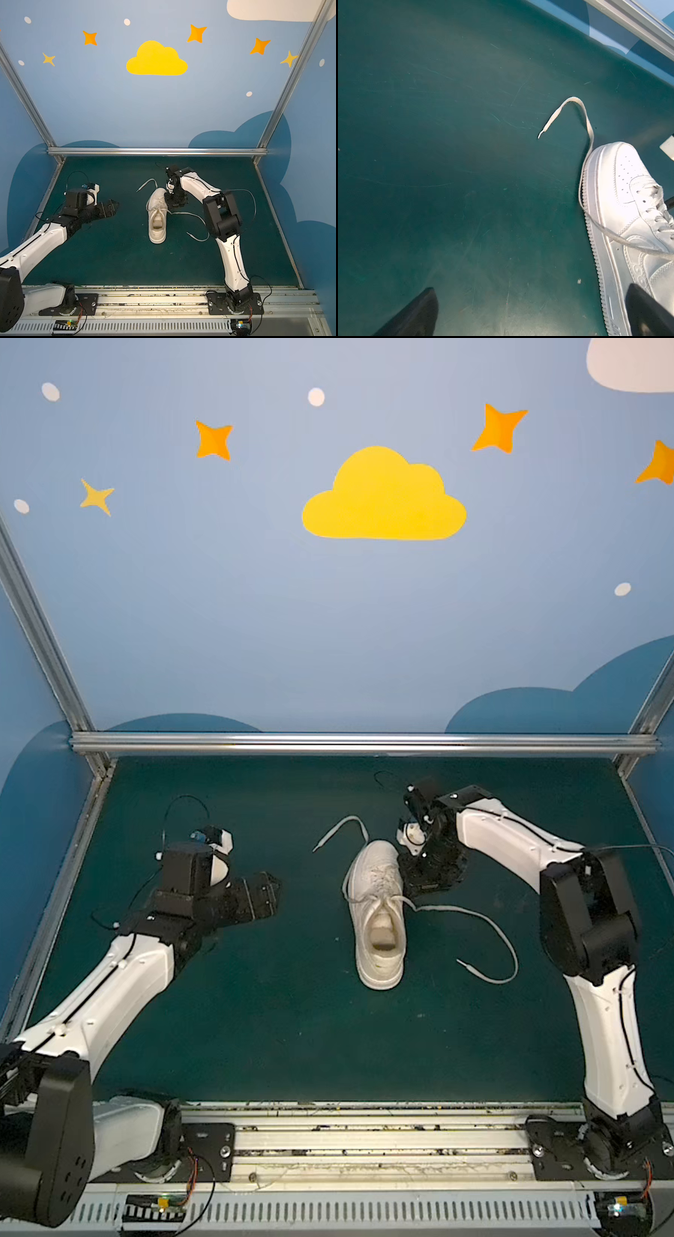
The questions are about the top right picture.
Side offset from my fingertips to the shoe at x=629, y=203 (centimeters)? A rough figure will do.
13 cm right, approximately.
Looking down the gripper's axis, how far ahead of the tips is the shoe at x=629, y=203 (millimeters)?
143 mm along the approach axis.
